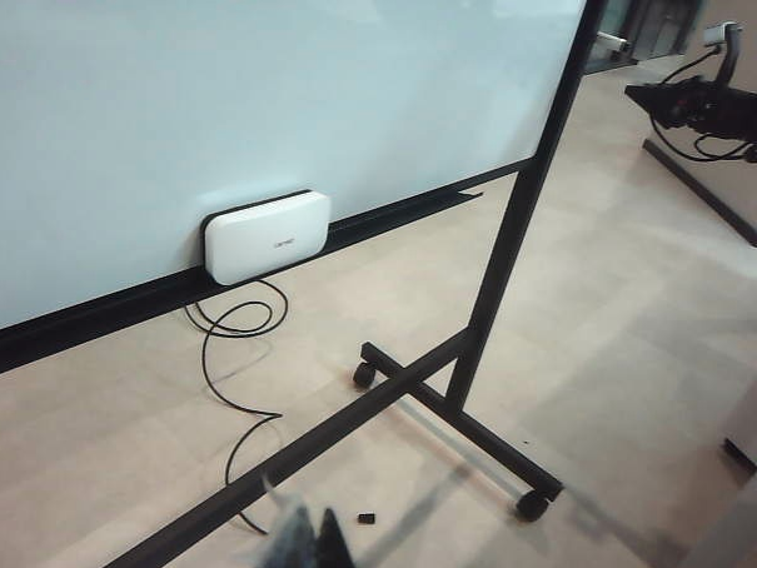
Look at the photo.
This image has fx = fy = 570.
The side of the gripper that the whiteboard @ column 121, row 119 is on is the left.
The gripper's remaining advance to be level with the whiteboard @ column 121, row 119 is 32.1 centimetres.
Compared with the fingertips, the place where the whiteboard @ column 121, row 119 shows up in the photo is higher.
